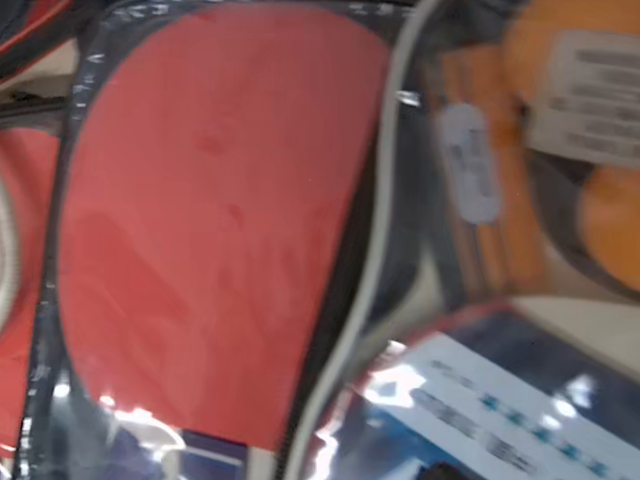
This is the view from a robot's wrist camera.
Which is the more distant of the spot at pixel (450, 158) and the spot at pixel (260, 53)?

spot at pixel (260, 53)

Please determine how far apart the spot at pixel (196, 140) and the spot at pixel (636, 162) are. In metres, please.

0.128

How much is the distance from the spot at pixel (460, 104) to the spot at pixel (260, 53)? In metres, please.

0.074

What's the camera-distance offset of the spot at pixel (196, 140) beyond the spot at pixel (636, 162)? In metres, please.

0.050

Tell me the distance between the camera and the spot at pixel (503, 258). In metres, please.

0.186

